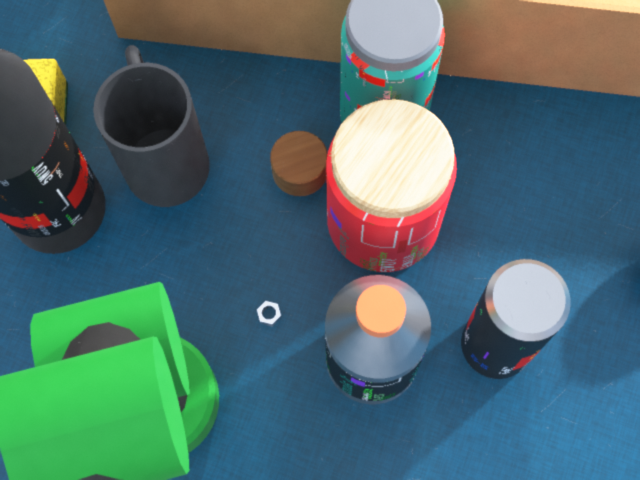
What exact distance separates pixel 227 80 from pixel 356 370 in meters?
0.298

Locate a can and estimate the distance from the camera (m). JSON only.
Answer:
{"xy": [515, 318], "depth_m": 0.620}

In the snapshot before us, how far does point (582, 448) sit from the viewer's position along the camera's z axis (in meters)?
0.726

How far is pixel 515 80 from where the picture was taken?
817 mm

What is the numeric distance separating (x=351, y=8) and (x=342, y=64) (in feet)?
0.167

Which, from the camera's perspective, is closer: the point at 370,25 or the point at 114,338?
the point at 114,338

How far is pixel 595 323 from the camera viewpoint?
2.479 ft

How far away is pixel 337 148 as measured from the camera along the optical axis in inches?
26.04

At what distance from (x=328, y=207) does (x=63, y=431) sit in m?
0.324

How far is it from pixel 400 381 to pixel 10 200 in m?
0.286

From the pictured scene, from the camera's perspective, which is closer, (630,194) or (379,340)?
(379,340)

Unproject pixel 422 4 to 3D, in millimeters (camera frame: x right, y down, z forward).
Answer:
(69, -158, 674)

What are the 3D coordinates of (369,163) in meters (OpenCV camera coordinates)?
(0.032, -0.050, 0.658)

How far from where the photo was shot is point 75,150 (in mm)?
699

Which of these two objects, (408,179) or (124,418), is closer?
(124,418)

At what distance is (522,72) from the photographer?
2.634 ft

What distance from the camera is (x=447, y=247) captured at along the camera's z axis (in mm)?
776

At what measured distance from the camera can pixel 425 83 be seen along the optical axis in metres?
0.702
